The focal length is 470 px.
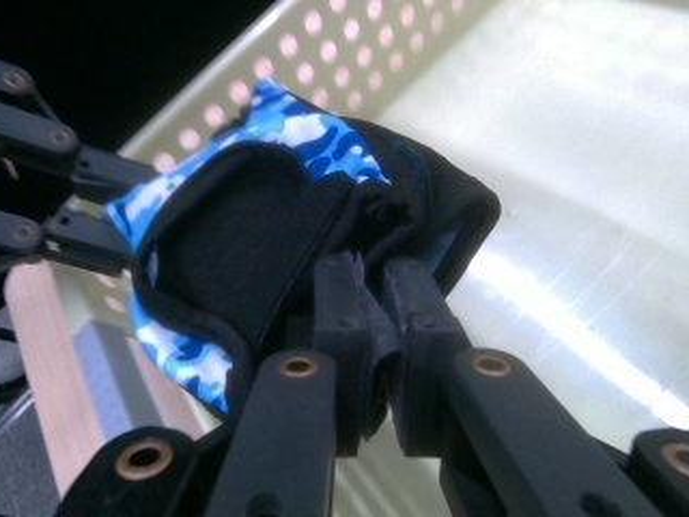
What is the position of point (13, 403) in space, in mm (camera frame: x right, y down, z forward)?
(-842, 371, 1144)

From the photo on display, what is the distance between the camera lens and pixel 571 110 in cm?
21.5

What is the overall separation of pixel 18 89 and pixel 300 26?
114 mm

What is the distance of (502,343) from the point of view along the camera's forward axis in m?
0.18

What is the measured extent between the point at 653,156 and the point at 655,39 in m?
0.06

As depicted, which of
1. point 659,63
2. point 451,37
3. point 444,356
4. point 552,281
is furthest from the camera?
point 451,37

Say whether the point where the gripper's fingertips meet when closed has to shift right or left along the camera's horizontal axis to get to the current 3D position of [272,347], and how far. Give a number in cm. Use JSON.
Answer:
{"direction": "left", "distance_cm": 1.8}

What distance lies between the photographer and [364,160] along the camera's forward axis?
106 millimetres

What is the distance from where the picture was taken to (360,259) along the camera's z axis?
0.324 ft

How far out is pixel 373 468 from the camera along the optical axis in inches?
6.97

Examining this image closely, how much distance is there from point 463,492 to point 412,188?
0.06m

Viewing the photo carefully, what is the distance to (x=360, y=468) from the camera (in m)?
0.18

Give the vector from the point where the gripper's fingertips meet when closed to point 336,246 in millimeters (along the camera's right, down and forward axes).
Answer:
(-5, -9, -15)

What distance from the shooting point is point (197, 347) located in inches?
3.85

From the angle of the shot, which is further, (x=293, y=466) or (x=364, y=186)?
(x=364, y=186)

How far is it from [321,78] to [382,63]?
36 mm

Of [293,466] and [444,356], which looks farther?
[444,356]

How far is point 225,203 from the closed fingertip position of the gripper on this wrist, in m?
0.04

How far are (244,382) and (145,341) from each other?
0.03 m

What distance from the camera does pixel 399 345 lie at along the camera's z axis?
78 mm

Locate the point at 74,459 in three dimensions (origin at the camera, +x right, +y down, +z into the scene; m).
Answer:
(-0.141, 0.105, 0.236)

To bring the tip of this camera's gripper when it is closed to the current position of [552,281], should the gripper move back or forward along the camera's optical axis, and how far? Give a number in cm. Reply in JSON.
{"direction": "forward", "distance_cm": 7.1}

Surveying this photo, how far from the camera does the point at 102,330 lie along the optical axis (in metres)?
0.15

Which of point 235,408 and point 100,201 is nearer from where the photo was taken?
point 235,408

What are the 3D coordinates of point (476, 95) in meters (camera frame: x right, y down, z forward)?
(0.067, -0.082, 0.240)

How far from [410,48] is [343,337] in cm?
21.4

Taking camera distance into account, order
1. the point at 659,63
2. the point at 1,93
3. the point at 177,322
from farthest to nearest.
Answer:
the point at 659,63 → the point at 1,93 → the point at 177,322
